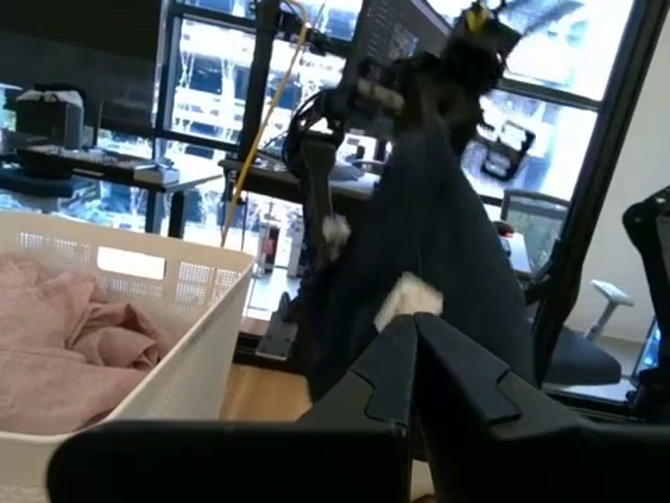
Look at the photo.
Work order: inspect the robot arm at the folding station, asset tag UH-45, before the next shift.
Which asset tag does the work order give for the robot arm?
The work order gives the asset tag UH-45.
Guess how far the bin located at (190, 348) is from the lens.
About 0.342 m from the camera.
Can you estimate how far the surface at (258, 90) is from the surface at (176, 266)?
Close to 0.726 m.
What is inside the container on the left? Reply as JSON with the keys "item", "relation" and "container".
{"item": "pink cloth", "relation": "in", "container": "laundry basket"}
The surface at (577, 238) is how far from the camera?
Maybe 0.695 m.
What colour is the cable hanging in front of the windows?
The cable is yellow.
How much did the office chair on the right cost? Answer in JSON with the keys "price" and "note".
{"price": null, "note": "The photo can't show what the chair cost, so I can't tell."}
